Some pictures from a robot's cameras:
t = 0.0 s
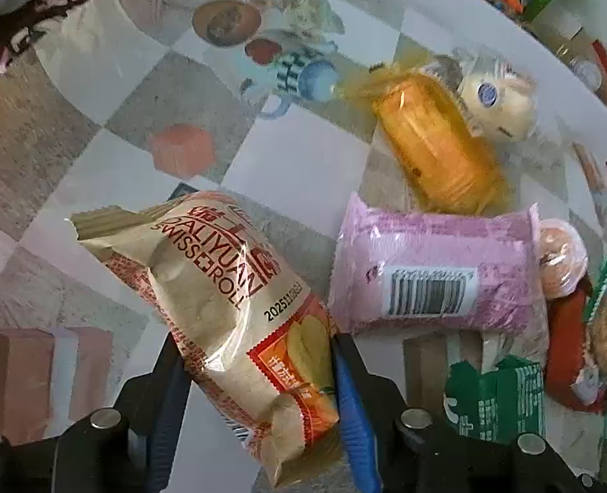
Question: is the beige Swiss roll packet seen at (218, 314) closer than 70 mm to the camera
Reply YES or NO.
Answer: NO

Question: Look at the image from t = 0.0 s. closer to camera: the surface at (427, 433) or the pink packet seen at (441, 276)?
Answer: the surface at (427, 433)

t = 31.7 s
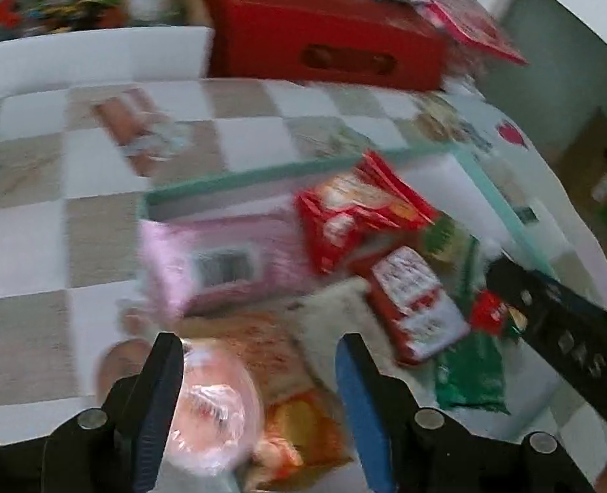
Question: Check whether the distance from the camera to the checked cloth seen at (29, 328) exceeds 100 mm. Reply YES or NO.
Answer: YES

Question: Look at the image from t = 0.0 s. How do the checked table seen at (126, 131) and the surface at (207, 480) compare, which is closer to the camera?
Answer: the surface at (207, 480)

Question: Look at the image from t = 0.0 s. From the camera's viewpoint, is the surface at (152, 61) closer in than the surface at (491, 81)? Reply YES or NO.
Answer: YES

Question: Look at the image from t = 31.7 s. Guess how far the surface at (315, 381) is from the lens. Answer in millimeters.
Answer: roughly 199 mm

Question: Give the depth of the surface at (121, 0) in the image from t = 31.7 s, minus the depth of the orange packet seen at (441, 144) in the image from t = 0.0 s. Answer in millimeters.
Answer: 253 mm

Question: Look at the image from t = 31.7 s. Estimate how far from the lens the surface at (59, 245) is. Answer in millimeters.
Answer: roughly 218 mm

